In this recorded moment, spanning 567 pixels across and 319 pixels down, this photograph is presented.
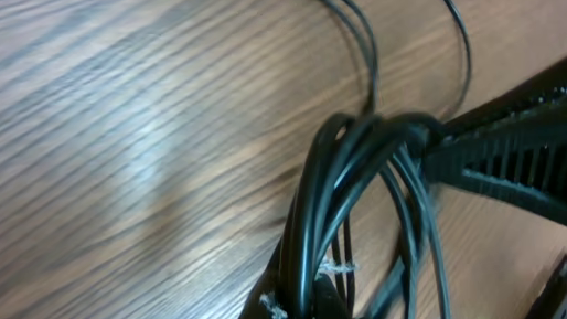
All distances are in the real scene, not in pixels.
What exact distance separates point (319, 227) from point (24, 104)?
197mm

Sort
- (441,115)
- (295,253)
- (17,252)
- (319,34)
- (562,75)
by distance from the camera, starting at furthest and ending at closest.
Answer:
(441,115) → (319,34) → (17,252) → (562,75) → (295,253)

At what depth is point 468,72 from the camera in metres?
0.38

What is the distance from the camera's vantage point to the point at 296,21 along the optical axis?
11.22 inches

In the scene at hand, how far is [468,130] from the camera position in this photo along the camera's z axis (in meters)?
0.13

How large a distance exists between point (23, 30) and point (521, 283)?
0.53m

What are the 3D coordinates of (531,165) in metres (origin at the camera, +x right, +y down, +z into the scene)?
(0.091, 0.002, 0.126)

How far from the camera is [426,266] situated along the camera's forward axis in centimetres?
34.3

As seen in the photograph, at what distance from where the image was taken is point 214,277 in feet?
0.82

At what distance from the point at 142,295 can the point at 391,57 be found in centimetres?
28.0

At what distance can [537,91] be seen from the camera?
120 mm

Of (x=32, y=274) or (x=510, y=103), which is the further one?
(x=32, y=274)

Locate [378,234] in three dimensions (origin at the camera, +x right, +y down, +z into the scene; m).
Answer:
(0.086, 0.067, 0.316)

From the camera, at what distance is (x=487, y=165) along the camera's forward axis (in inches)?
5.11

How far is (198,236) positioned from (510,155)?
192 mm

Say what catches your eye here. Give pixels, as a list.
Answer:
- strands (335, 184)

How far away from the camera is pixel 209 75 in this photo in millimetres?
252

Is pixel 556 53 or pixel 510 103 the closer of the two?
pixel 510 103
